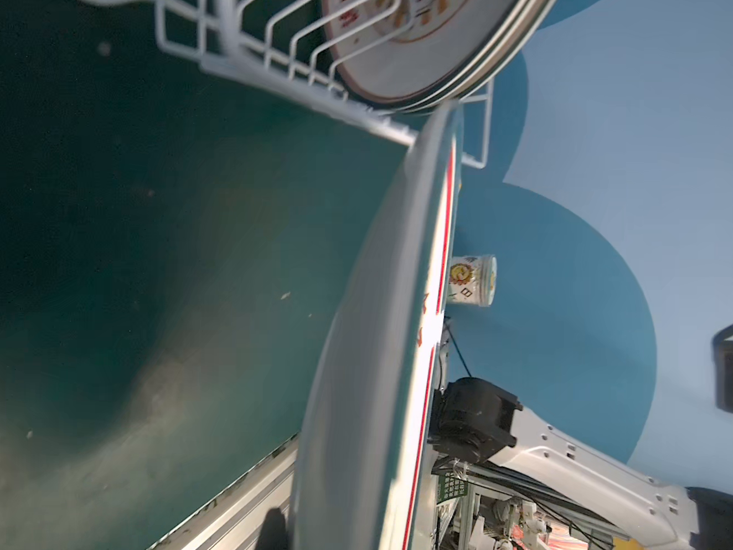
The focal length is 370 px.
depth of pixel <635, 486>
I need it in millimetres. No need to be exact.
452 mm from the camera.
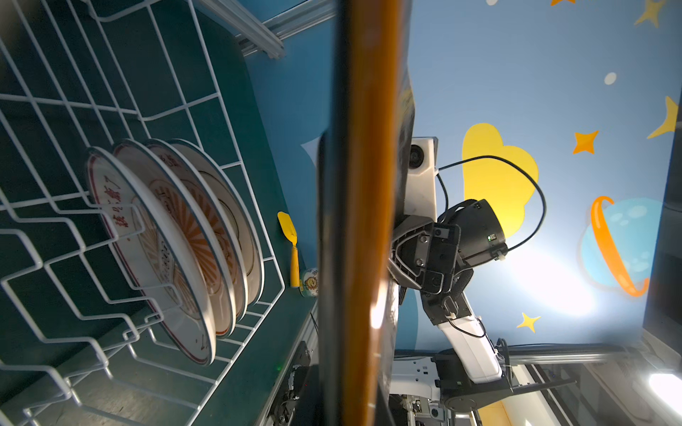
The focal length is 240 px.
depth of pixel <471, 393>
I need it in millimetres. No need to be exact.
442 mm from the camera.
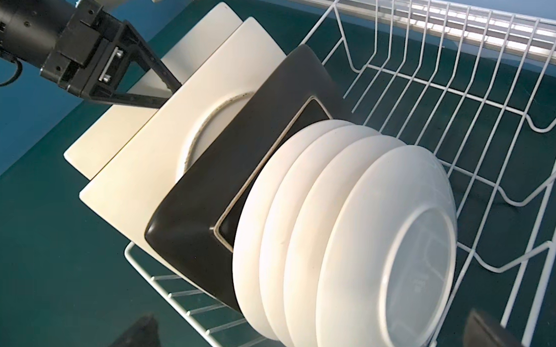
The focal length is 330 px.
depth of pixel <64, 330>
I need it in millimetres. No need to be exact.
474 mm from the camera.
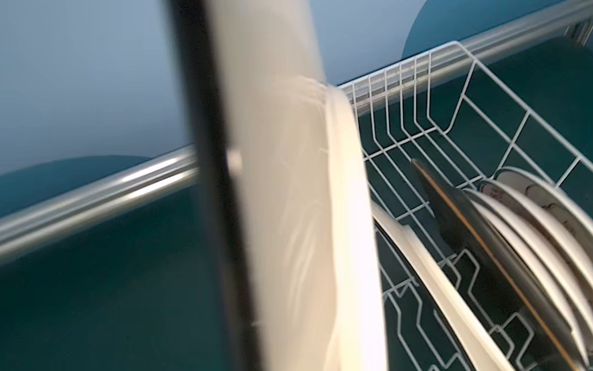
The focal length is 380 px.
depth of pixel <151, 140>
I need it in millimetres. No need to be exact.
535 mm from the camera.
